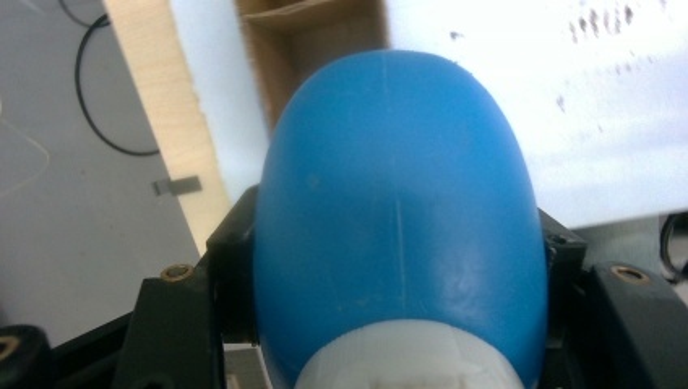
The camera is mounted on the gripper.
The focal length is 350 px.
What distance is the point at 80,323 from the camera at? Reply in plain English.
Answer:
The point at 80,323 lies at roughly 144.0 cm from the camera.
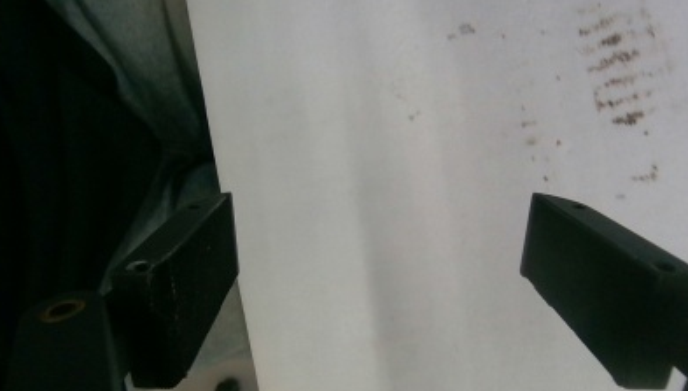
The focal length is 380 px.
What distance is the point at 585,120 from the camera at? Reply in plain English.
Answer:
The point at 585,120 lies at roughly 21.3 cm from the camera.
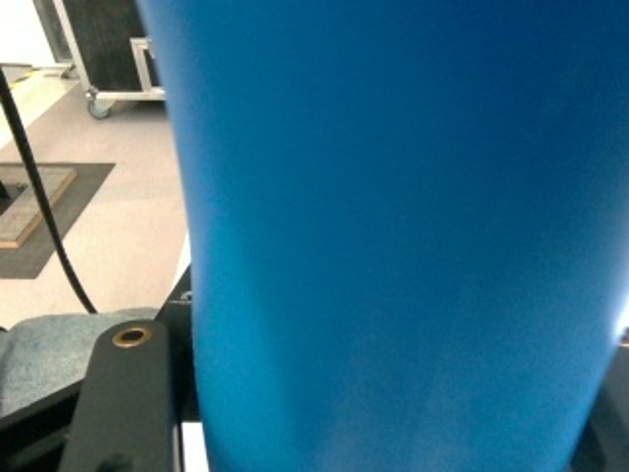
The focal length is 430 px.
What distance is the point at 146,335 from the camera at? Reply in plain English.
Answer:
The point at 146,335 lies at roughly 7.6 cm from the camera.
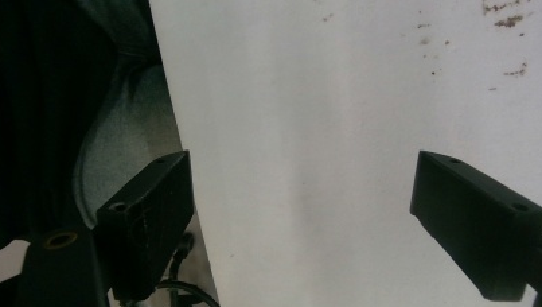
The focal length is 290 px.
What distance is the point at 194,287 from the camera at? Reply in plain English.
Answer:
The point at 194,287 lies at roughly 86.4 cm from the camera.
